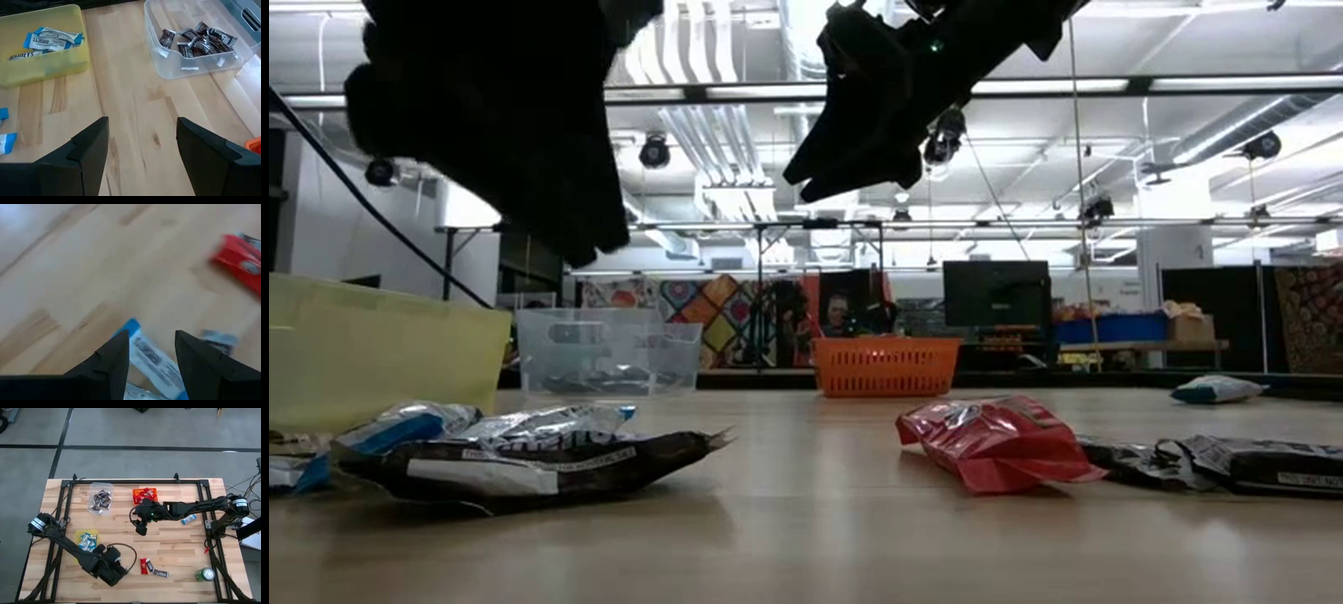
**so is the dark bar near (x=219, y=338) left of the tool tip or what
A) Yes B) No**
B

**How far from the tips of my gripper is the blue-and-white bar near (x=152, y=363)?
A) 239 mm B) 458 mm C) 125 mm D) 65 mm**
D

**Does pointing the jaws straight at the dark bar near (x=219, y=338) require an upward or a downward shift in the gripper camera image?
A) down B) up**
A

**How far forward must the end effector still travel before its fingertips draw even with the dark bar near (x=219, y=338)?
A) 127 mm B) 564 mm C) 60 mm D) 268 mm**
C

